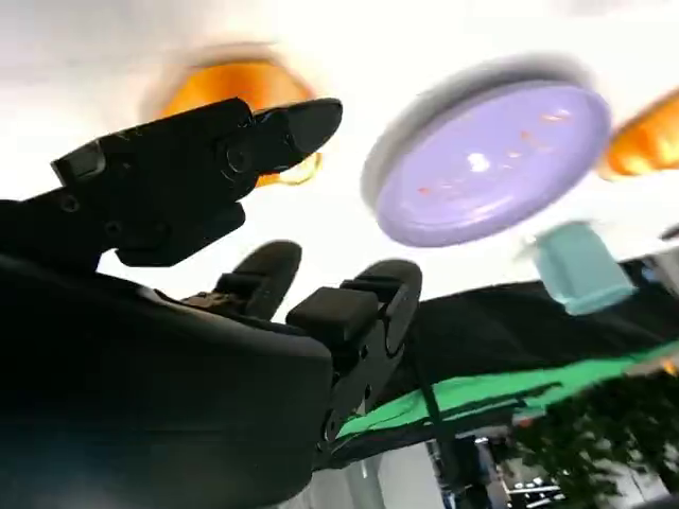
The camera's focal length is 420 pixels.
How far away from the viewer does the spot at (x=555, y=319) sit in mm? Reply in plain English.
=> Depth: 950mm.
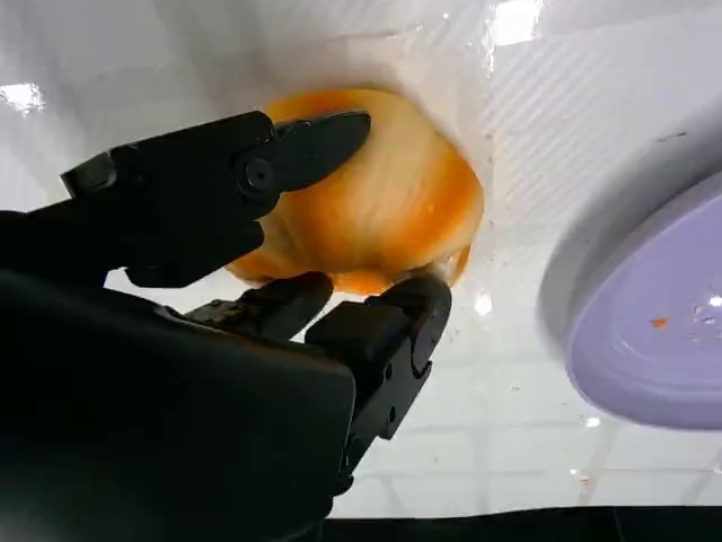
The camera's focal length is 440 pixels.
How far away from the viewer does the spot at (x=631, y=226) sit in mm? Reply in plain English.
=> Depth: 181mm.
